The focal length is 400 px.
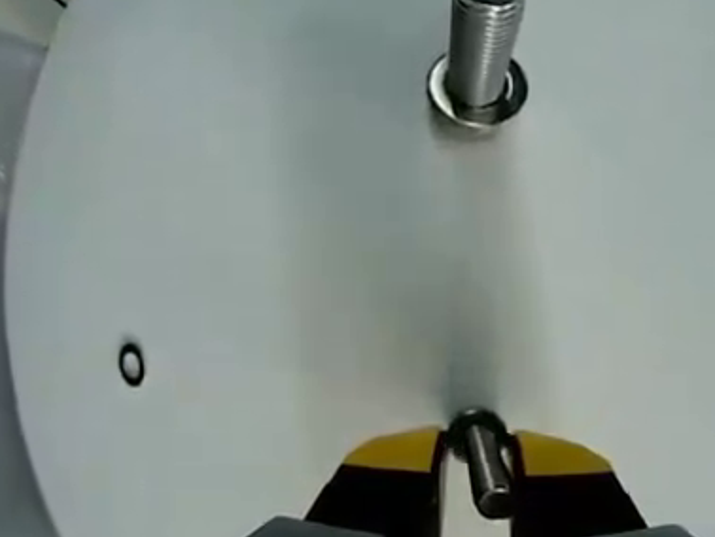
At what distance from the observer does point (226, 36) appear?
17.3 centimetres

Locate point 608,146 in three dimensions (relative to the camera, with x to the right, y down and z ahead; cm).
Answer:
(9.5, -4.8, 12.8)

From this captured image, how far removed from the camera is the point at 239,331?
5.90 inches

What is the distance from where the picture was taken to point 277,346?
14.6 cm

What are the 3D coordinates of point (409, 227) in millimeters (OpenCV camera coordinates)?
(18, -14, 141)

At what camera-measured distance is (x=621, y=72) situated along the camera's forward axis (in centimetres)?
13.0

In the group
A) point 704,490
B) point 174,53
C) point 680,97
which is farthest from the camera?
point 174,53

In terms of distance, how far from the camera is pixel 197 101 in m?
0.170

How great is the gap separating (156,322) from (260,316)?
0.176ft

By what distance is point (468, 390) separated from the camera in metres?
0.130

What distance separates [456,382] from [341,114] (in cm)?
11.0

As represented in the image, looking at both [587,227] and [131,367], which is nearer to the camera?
[587,227]

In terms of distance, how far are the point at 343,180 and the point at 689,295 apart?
0.142m

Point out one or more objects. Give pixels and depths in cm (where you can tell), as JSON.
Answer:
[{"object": "washer", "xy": [475, 99], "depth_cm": 12.1}, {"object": "small bolt", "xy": [485, 464]}]

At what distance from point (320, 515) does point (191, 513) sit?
12.1 cm

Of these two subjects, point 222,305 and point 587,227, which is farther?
point 222,305

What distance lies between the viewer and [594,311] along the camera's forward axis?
12.3 centimetres

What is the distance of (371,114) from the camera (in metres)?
0.150
